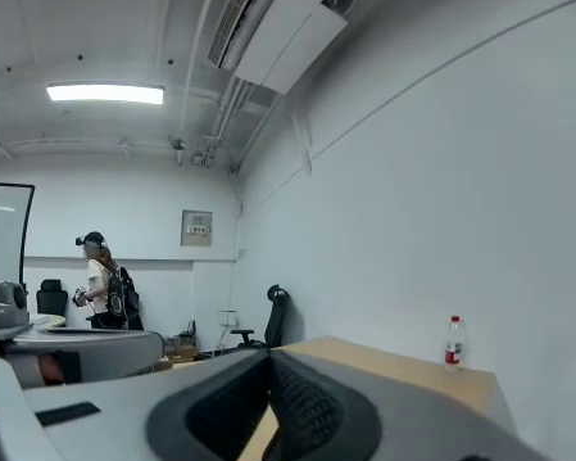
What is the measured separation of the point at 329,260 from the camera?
54.54 inches

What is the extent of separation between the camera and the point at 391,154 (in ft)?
3.378

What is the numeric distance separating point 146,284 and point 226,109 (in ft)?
8.477

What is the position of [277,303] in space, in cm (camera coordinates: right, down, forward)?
(-9.0, 67.2, 168.8)

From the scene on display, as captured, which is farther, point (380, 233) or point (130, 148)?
point (130, 148)

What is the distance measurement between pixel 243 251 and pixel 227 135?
1724mm

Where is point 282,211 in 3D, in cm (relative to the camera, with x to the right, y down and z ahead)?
(-5.3, -20.4, 203.8)

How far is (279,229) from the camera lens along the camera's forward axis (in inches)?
81.05

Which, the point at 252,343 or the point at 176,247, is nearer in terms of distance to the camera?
the point at 252,343

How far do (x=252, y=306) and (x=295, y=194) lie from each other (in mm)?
1619

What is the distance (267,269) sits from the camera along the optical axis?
221.1 centimetres

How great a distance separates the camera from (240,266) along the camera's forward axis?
115.74 inches

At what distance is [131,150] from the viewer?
7.860ft

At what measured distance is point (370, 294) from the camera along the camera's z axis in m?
1.056

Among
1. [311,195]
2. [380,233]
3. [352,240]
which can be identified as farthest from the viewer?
[311,195]

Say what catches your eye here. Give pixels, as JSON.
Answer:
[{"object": "strip light", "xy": [104, 95]}]

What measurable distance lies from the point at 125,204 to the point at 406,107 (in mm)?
3335

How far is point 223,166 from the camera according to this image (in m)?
3.231
